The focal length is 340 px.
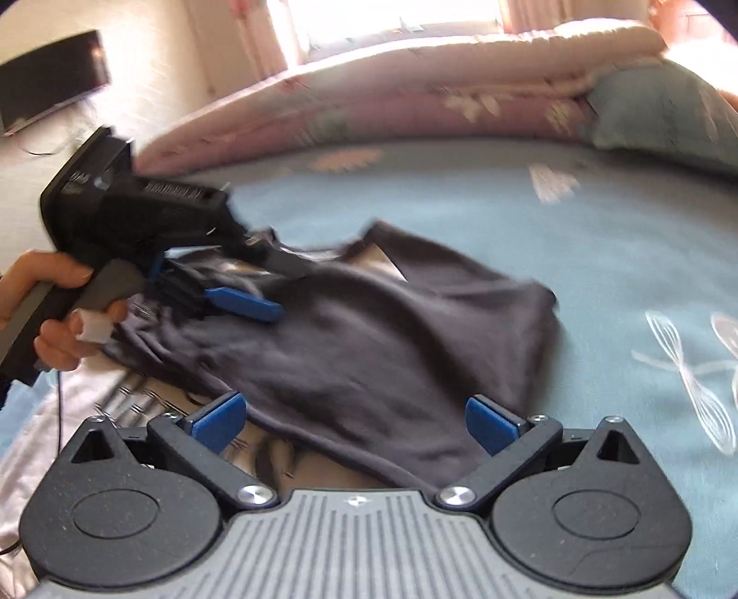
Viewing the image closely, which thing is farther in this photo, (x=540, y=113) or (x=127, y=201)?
(x=540, y=113)

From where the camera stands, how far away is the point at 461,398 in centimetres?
17.6

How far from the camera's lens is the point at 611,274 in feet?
0.788

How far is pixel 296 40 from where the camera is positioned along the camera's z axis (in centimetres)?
185.8

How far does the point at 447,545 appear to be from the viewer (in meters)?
0.045

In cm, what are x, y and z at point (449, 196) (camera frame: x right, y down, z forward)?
(11.8, -15.4, 40.9)

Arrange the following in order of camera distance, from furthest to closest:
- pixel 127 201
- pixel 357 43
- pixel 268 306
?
pixel 357 43, pixel 268 306, pixel 127 201

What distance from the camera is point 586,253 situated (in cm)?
26.8

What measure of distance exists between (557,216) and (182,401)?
41.0cm

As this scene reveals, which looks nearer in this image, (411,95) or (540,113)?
(540,113)

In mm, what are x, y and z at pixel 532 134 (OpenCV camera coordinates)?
(353, -366, 553)

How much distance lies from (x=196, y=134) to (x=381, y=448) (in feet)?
3.797

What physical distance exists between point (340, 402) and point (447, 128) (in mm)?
657

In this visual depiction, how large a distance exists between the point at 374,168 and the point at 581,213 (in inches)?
13.95

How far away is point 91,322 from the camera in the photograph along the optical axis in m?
0.154

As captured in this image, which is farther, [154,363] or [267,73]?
[267,73]

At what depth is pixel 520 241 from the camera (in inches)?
11.88

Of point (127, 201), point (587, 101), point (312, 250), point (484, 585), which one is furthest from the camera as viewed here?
point (587, 101)

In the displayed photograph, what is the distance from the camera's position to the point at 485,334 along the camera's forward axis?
213 millimetres

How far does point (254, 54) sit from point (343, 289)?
2.607 meters

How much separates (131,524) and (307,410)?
5.96 inches

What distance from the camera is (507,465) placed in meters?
0.065

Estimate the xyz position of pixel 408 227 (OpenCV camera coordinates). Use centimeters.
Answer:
(5.7, -9.7, 36.4)
